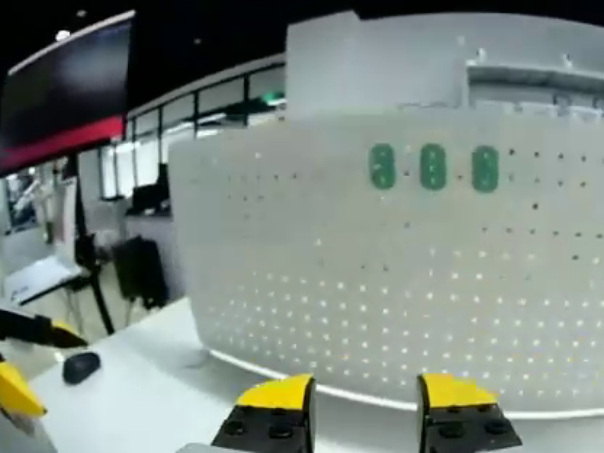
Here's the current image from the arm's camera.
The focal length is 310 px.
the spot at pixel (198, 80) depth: 428.3 cm
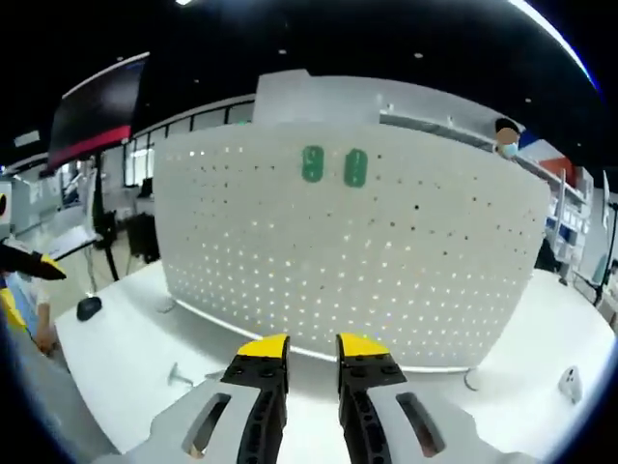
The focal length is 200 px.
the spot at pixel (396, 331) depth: 26.8 cm
